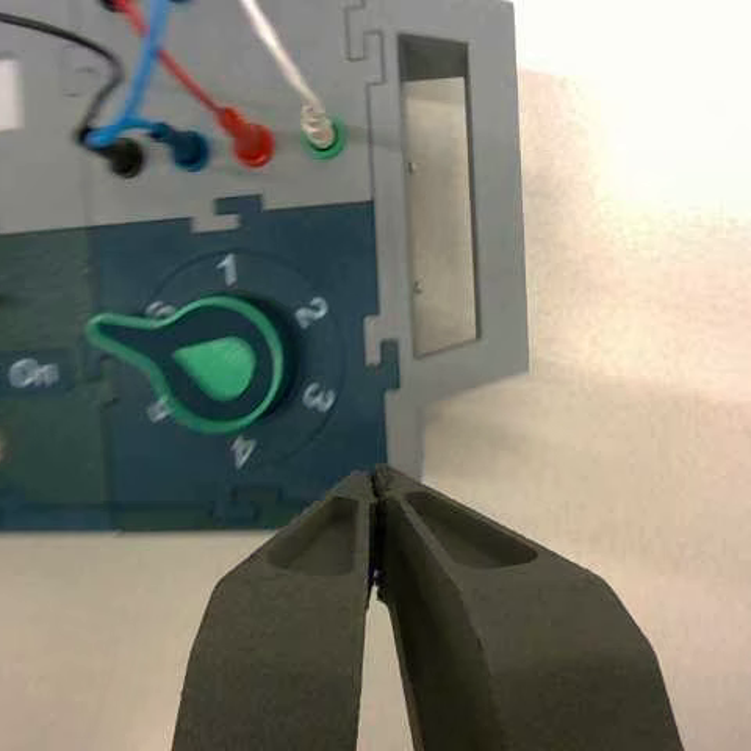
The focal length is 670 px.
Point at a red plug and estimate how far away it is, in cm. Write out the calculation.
Pixel: (252, 140)
Edge pixels: (220, 111), (268, 160)
Span in pixels = sqrt((268 - 220)^2 + (160 - 111)^2) = 69 px
Actual span ≈ 2.3 cm
Depth = focal length * actual span / span in pixels = 670 * 2.3 / 69 = 22.3 cm
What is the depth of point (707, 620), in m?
0.29
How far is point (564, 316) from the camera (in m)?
0.29
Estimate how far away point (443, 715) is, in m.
0.10
